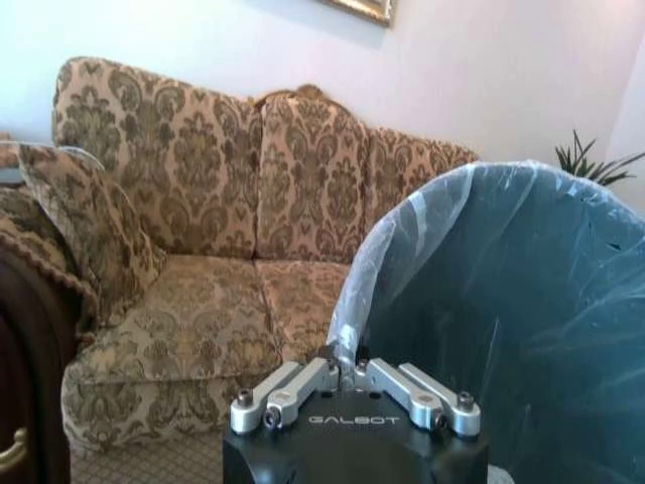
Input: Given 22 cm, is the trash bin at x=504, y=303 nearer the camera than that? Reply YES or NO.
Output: NO
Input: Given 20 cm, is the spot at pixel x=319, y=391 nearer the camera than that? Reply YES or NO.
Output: YES
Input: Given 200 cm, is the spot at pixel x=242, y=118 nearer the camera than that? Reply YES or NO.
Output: YES
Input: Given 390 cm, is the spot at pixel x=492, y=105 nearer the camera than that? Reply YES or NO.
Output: YES
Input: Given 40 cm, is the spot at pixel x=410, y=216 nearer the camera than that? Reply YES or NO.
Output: YES
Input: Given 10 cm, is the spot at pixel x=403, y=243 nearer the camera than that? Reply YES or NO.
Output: NO
